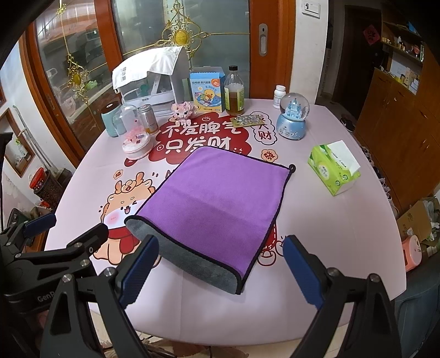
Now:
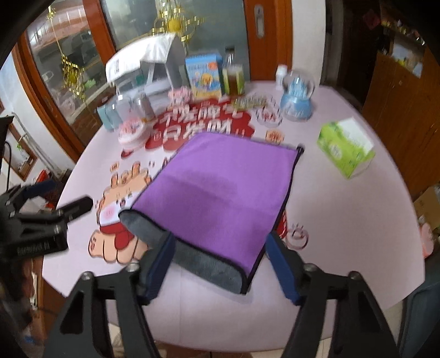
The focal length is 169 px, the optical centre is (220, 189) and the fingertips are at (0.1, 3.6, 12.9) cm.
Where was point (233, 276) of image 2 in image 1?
[229, 279]
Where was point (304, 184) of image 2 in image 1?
[293, 200]
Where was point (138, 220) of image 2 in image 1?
[143, 226]
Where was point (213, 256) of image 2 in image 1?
[211, 261]
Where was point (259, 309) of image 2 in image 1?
[250, 307]
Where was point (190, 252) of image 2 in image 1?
[191, 257]
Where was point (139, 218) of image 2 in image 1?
[144, 224]
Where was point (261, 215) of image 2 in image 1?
[254, 226]
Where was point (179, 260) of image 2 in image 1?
[180, 264]
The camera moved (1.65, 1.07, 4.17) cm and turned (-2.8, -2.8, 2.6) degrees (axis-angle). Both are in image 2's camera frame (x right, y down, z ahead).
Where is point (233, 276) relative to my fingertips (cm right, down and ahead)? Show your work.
In image 1: (229, 279)
Lens distortion: too large to triangulate
Estimated depth ≈ 23.5 cm
Right of the camera ≈ 2.0 cm
Down from the camera ≈ 13.5 cm
Offset = (right, down, depth) - fingertips = (2.0, 13.5, 23.5) - (0.1, 3.6, 12.9) = (1.9, 9.9, 10.6) cm
Would closing now pinch that exact spot? no
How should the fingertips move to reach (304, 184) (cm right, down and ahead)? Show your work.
In image 1: (293, 200)
Lens distortion: small
Corrected for the turn = (293, 200) rotated by (2.8, 2.8, -2.6) degrees = (303, 188)
Parallax in y = 188 - 184 = 4 px, too small to triangulate
Estimated depth ≈ 32.7 cm
Right of the camera ≈ 17.7 cm
Down from the camera ≈ -1.0 cm
Offset = (right, down, depth) - fingertips = (17.7, -1.0, 32.7) - (0.1, 3.6, 12.9) = (17.6, -4.6, 19.8) cm
Would closing now pinch that exact spot? no
